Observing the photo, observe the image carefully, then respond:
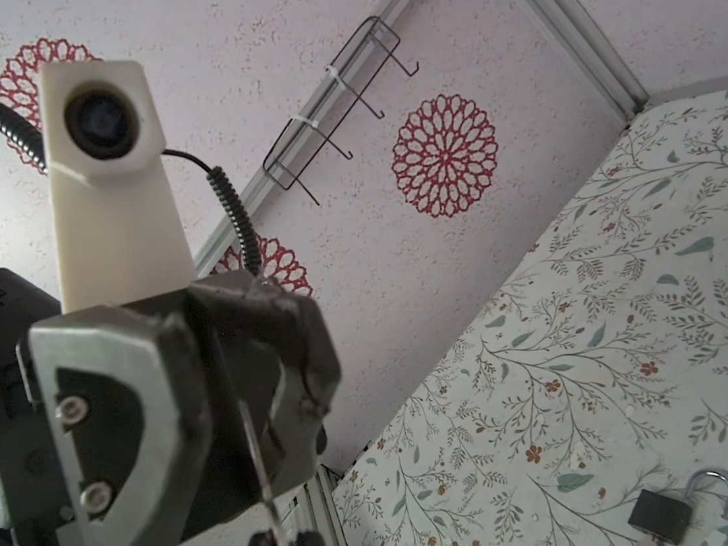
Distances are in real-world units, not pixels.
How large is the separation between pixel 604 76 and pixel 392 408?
0.586 m

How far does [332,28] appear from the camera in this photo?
25.62 inches

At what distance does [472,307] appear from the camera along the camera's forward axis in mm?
789

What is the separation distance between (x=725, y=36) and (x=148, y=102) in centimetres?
72.4

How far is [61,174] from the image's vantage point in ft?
0.413

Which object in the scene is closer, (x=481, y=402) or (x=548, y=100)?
(x=481, y=402)

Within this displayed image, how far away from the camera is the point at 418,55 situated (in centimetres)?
69.6

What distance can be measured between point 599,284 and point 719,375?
0.560 feet

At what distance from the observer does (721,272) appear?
18.31 inches

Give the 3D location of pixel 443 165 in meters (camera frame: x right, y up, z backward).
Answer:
(0.114, 0.154, -0.736)

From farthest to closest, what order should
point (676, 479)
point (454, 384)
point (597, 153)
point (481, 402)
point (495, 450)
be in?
point (597, 153), point (454, 384), point (481, 402), point (495, 450), point (676, 479)

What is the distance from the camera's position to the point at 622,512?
38.3 centimetres

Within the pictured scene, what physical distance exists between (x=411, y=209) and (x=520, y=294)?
0.201 metres

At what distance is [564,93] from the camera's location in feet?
2.538

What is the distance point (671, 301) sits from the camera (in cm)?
48.2

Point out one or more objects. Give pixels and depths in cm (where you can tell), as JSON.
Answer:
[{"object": "key", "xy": [261, 476]}, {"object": "black padlock", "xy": [659, 516], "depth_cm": 35.5}]

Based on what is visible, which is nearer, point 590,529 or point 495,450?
point 590,529

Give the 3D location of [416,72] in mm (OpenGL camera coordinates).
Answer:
(68, 276, -699)
